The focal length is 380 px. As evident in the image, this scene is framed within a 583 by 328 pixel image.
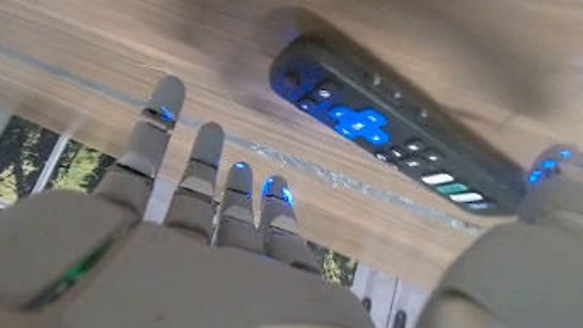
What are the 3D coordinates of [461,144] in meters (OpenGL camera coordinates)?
(0.074, 0.008, -0.168)

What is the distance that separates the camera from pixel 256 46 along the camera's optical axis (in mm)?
185

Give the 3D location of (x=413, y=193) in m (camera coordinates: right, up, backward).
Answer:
(0.078, -0.018, -0.247)

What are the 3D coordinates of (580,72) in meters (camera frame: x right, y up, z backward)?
(0.092, 0.027, -0.123)

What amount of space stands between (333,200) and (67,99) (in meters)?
0.307

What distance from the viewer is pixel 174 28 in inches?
7.96

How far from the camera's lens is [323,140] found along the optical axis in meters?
0.237

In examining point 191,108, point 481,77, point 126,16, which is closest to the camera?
point 481,77

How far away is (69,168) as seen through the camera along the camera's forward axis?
58.0 centimetres

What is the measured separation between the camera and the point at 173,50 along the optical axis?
22.3cm

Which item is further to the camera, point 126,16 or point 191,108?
point 191,108

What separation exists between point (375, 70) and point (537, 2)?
61mm

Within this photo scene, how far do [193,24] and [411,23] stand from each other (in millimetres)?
111

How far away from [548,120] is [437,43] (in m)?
0.052

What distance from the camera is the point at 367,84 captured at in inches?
6.01

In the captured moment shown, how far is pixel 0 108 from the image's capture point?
0.601 m

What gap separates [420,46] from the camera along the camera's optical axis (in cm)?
14.1

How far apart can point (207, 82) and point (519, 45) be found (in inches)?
6.74

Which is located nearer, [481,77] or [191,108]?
[481,77]

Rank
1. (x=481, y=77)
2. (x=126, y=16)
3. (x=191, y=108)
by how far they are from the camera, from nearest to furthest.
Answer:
(x=481, y=77), (x=126, y=16), (x=191, y=108)

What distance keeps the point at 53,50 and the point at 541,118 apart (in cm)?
33.5

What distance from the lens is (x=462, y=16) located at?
0.123 m
